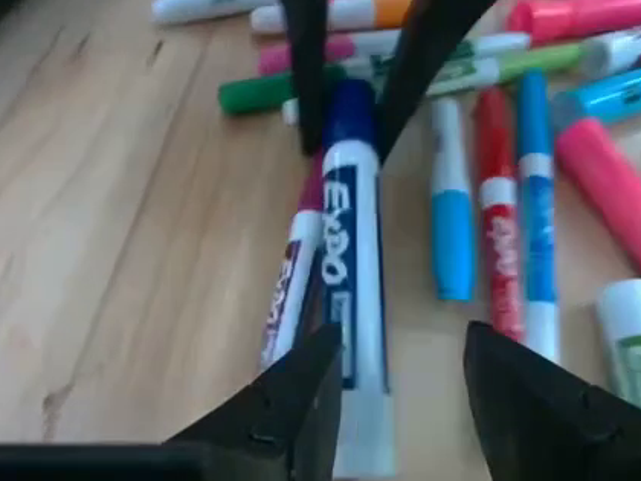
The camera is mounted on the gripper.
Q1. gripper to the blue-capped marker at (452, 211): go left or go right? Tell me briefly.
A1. Easy: right.

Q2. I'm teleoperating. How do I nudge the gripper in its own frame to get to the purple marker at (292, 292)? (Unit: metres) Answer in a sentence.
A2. 0.029 m to the left, 0.001 m up and 0.029 m forward to get there.

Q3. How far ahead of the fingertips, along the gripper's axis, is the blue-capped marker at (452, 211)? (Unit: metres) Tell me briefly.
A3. The blue-capped marker at (452, 211) is 0.054 m ahead.

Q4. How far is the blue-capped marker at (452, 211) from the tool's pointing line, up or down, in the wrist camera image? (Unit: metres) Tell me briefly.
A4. I'd say 0.017 m up.

